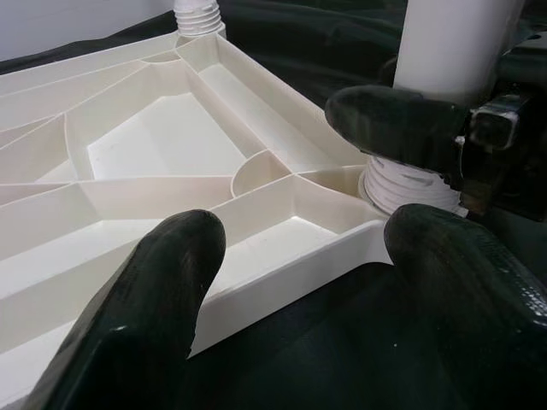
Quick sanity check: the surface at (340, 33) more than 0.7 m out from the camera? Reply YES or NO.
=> NO
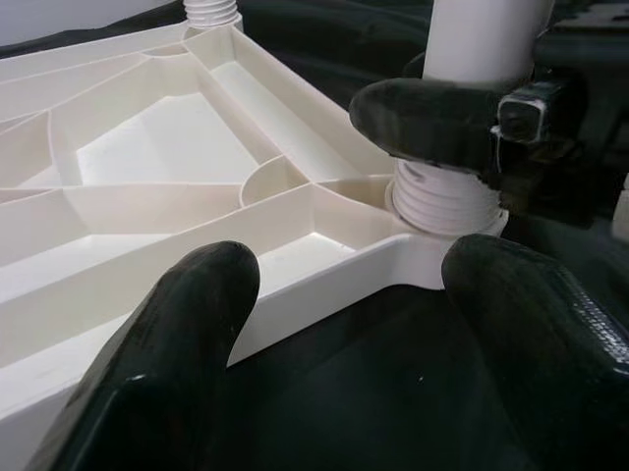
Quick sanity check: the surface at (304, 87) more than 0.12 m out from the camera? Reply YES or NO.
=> YES
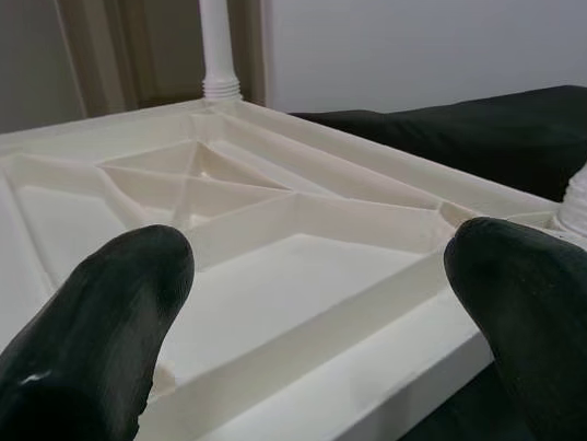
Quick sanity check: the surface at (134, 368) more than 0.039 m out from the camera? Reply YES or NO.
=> YES
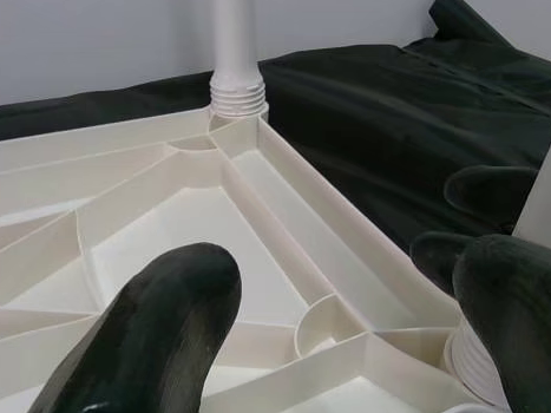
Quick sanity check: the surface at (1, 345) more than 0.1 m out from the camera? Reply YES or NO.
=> YES
